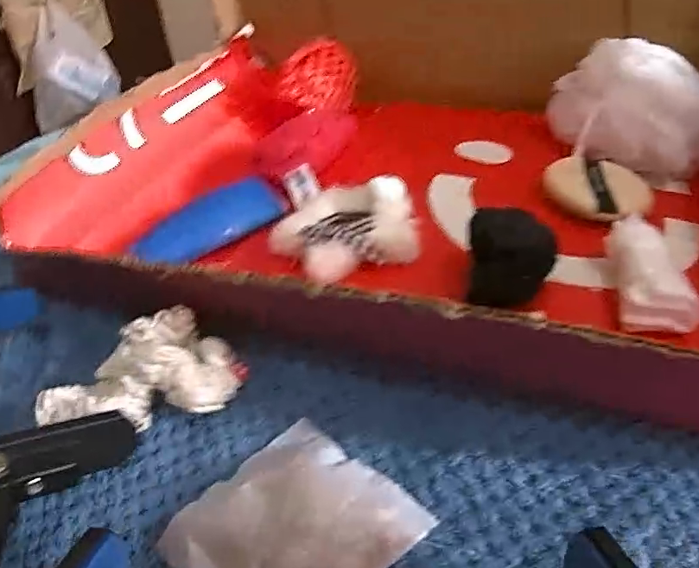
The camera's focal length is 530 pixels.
Does the point at 642,176 or the point at 537,541 sit farther from the camera? Answer in a sentence.
Answer:
Given the point at 642,176 and the point at 537,541, the farther one from the lens is the point at 642,176.
How far do you reckon the point at 413,342 is from the point at 130,544? Answer in a sentence.
Answer:
The distance separating the point at 413,342 and the point at 130,544 is roughly 0.101 m.
Which is farther away in this picture, the point at 553,40 or the point at 421,430? Answer in a sentence.
Answer:
As for the point at 553,40 and the point at 421,430, the farther away is the point at 553,40.
Can you tell how far the point at 253,562 is from the camera? Answer in a sentence.
Answer:
The image puts the point at 253,562 at a depth of 0.113 m.
At what distance from the camera does the point at 130,544 appear? Answer in a sentence.
Answer:
The image puts the point at 130,544 at a depth of 0.130 m.
